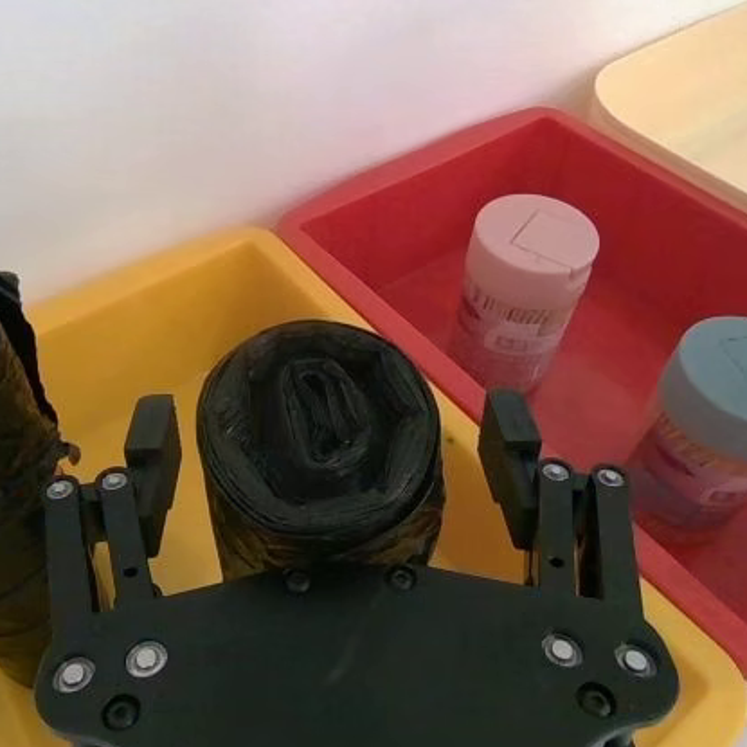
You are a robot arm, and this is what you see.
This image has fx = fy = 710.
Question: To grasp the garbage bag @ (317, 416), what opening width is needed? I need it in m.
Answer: Roughly 0.047 m.

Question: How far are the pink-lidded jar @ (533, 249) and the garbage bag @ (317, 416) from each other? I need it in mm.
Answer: Approximately 177 mm.

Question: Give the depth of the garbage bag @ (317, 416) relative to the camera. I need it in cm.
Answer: 13.9 cm.

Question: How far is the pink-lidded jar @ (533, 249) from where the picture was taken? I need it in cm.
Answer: Close to 28.2 cm.

